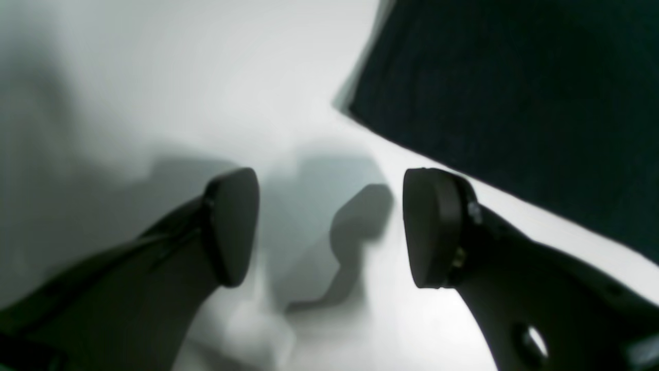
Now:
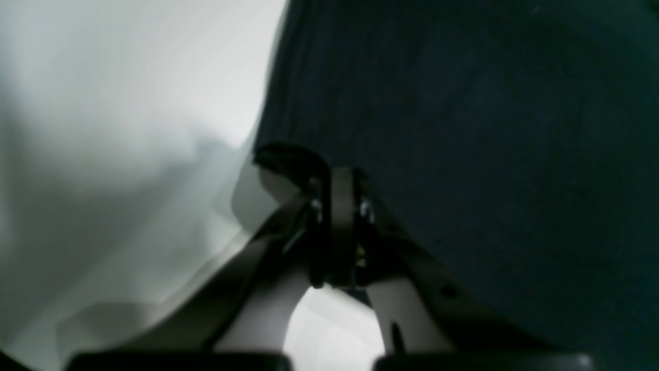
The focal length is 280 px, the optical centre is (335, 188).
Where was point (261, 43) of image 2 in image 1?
out of view
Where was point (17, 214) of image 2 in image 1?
[60, 154]
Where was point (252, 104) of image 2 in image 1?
[354, 49]
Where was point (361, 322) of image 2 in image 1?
[469, 341]
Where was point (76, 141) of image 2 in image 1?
[138, 71]
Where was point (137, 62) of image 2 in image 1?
out of view
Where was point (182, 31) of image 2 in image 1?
out of view
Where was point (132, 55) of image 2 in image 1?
out of view
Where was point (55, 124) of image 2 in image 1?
[114, 47]
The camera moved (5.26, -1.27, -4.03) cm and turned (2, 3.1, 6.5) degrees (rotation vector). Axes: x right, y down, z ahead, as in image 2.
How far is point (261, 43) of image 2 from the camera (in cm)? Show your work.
Match in image 1: out of view, so can't triangulate
Depth: about 20.6 cm
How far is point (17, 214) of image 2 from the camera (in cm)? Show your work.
Match in image 1: (60, 154)
Lens distortion: too large to triangulate
Depth: about 16.7 cm
